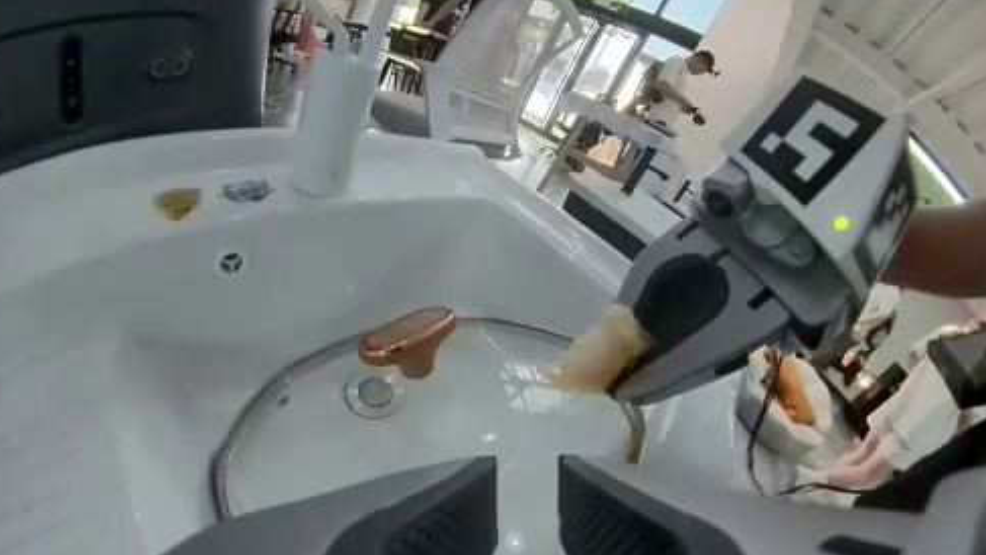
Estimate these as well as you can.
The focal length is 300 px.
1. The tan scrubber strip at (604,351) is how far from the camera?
~14.9 cm
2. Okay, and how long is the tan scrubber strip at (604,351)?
~5.1 cm
